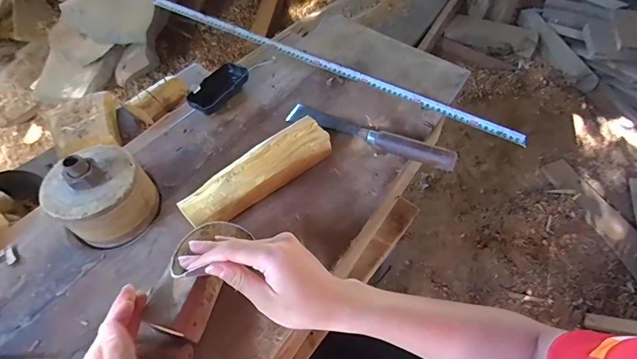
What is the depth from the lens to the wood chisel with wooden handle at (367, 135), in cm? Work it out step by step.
Edges: (290, 112), (456, 163)
Real size parallel to the image plane: about 25.9 cm
Apparent size = sqrt((456 - 290)^2 + (163 - 112)^2) = 174 px
Focal length: about 360 px
Depth = focal length * real size / apparent size = 360 * 25.9 / 174 = 53.6 cm
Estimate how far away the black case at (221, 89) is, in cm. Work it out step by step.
Edges: (194, 108), (243, 66)
Real size parallel to the image plane: about 10.6 cm
Apparent size = sqrt((243 - 194)^2 + (108 - 66)^2) = 65 px
Depth = focal length * real size / apparent size = 360 * 10.6 / 65 = 58.7 cm
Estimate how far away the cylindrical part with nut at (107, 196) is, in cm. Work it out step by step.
Edges: (59, 160), (145, 229)
Real size parallel to the image plane: about 13.2 cm
Apparent size = sqrt((145 - 59)^2 + (229 - 160)^2) = 110 px
Depth = focal length * real size / apparent size = 360 * 13.2 / 110 = 43.2 cm
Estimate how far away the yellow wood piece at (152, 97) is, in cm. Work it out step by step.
Edges: (134, 115), (184, 81)
Real size parallel to the image plane: about 11.9 cm
Apparent size = sqrt((184 - 134)^2 + (115 - 81)^2) = 60 px
Depth = focal length * real size / apparent size = 360 * 11.9 / 60 = 71.4 cm
